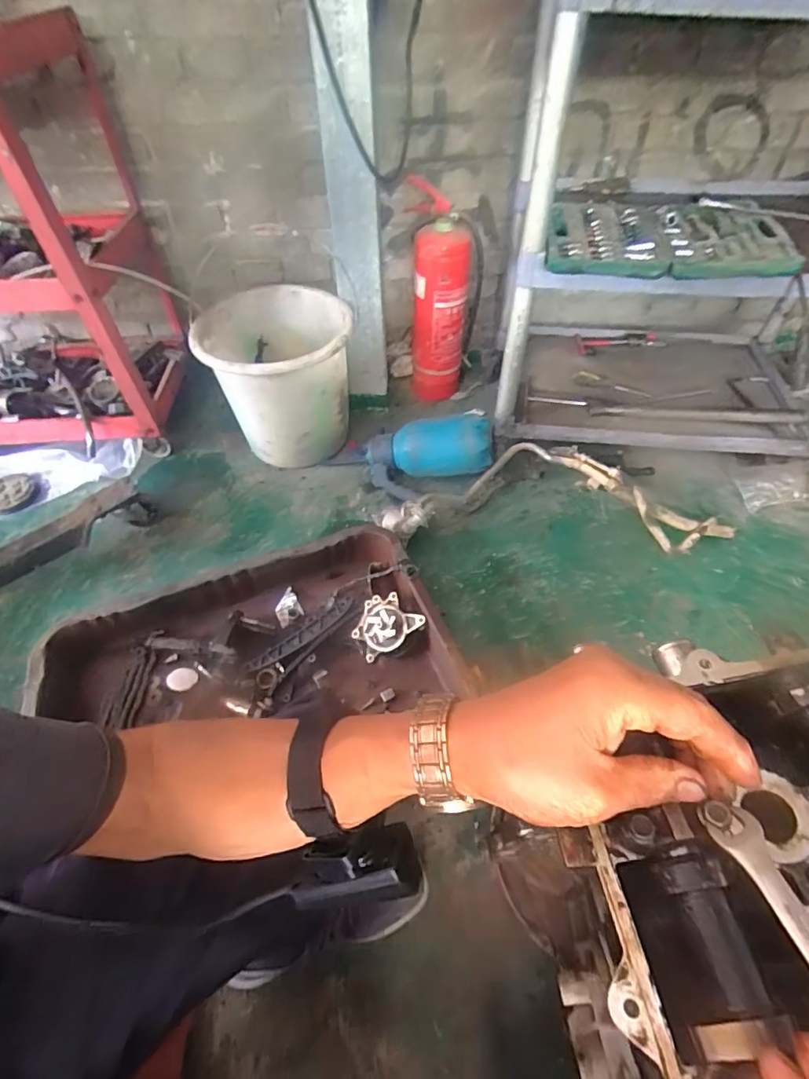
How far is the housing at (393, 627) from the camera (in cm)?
81.4
